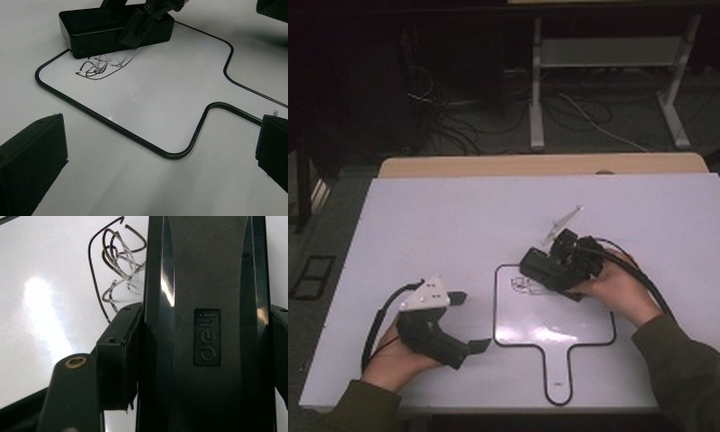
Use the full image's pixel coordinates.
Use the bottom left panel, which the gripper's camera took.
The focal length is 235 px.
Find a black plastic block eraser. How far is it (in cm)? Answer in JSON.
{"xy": [203, 319], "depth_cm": 7.7}
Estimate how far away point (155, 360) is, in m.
0.07
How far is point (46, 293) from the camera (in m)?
0.12
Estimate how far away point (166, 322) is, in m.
0.08
